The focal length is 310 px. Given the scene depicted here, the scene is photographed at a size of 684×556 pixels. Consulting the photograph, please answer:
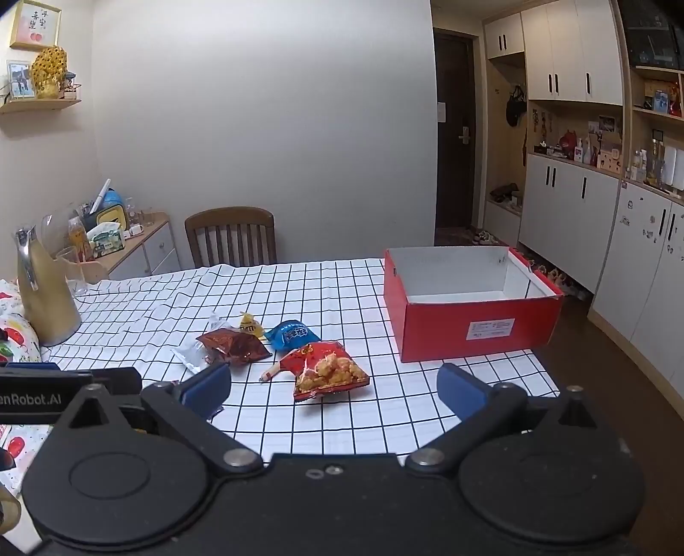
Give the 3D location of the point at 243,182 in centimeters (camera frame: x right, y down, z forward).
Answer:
(-40.5, -47.8, 130.8)

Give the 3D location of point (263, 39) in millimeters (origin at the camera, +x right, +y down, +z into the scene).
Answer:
(-305, -1066, 1014)

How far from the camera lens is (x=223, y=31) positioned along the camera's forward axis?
966 millimetres

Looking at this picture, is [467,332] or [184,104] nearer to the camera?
[467,332]

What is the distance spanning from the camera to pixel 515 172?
2.658 metres

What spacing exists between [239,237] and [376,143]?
2.436 feet

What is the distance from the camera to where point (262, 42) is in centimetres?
102.1

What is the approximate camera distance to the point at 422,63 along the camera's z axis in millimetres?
1120

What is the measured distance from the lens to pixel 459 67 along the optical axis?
94.82 inches

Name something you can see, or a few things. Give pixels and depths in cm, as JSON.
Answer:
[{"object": "red snack bag", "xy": [326, 370], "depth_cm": 40.1}, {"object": "open red box", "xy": [474, 338], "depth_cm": 45.0}]

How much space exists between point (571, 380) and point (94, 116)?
2711 millimetres

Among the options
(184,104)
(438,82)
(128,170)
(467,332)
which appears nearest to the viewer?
(467,332)

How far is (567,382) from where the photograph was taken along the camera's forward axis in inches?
49.53

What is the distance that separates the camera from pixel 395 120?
124.6cm

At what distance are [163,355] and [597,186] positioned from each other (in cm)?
230.4

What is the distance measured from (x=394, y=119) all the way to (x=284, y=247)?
2.553ft

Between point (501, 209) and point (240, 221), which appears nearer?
point (240, 221)

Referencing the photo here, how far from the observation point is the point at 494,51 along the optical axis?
2031 millimetres
